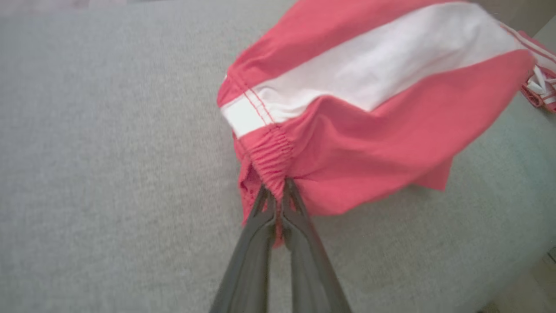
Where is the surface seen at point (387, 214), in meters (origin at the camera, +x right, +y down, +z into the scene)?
(0.085, 0.037, 0.163)

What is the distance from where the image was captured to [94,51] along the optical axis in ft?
0.662

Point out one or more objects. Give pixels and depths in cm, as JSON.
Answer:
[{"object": "garment", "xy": [369, 109], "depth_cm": 9.7}]

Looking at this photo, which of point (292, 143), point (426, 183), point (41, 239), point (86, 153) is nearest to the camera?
point (292, 143)

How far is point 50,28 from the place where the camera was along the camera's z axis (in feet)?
0.731

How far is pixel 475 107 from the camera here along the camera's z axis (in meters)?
0.104

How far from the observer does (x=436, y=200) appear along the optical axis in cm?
17.7

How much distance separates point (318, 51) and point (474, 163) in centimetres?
21.2

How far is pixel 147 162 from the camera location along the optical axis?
0.148 m

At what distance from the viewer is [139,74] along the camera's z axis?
0.622 feet

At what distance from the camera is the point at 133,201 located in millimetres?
135

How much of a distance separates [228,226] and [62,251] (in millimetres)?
96

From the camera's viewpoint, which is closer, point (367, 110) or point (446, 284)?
point (367, 110)

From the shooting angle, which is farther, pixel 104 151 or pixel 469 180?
pixel 469 180

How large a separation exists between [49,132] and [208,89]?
0.404ft

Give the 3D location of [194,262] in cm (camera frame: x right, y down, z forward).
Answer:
(-5.0, 5.8, 12.7)

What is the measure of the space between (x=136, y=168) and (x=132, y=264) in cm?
6.3

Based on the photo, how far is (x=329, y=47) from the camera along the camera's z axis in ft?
0.318
